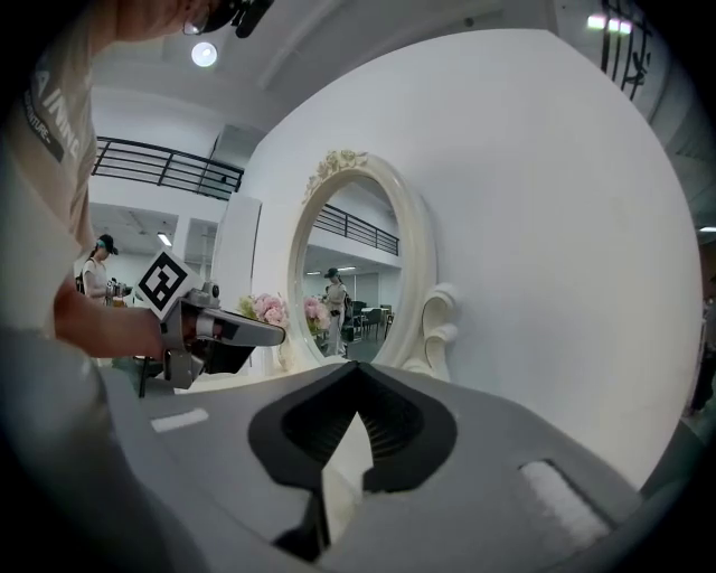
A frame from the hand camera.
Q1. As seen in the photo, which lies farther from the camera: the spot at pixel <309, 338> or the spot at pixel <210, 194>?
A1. the spot at pixel <210, 194>

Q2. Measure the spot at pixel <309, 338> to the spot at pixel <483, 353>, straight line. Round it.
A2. approx. 51cm

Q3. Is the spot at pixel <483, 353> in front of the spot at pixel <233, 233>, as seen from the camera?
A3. yes

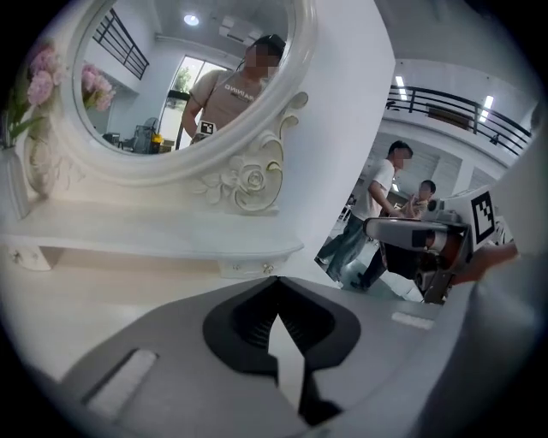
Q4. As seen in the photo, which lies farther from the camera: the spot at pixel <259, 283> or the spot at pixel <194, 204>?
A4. the spot at pixel <194, 204>

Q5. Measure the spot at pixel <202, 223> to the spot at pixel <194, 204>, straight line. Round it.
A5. approx. 5cm

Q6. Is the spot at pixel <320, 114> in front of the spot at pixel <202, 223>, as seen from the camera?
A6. no

